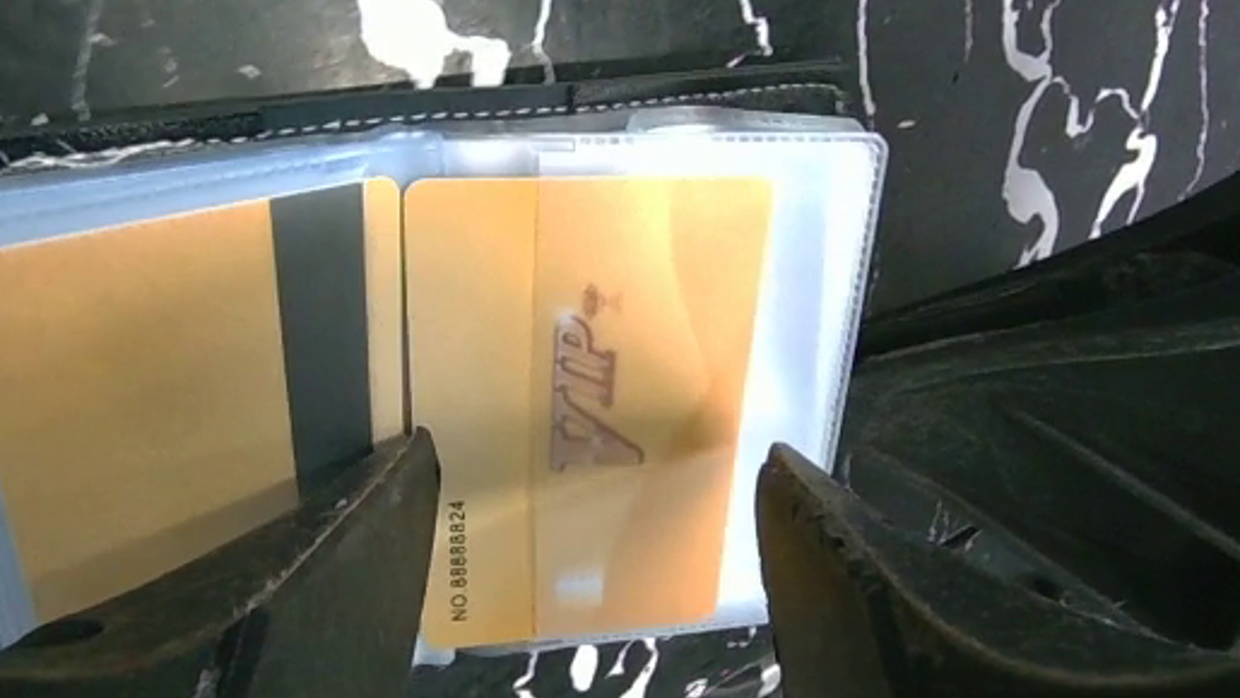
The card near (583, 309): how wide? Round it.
5 cm.
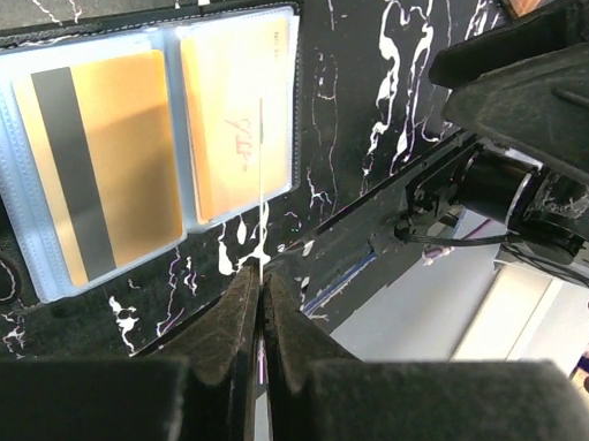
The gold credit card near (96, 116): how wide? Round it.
5 cm.
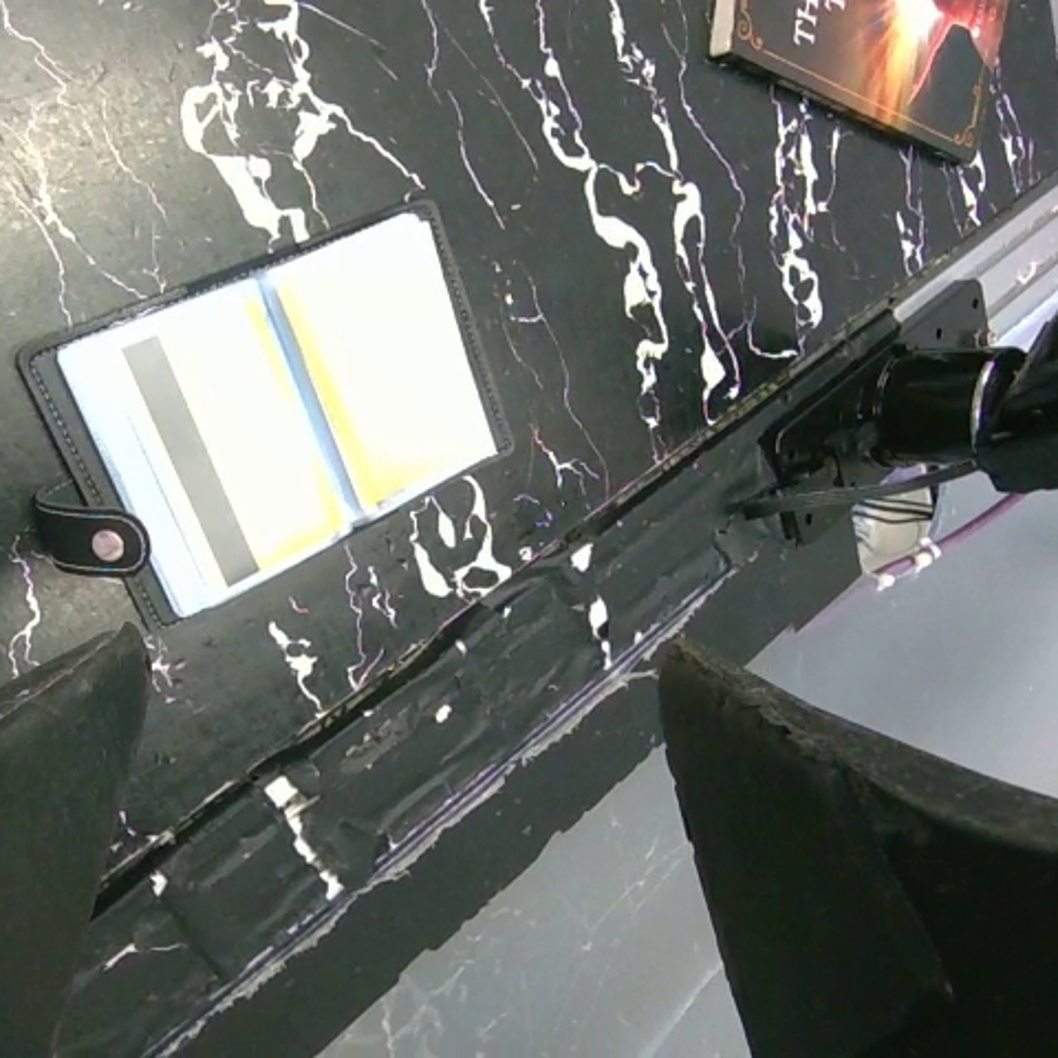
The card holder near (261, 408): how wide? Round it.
10 cm.
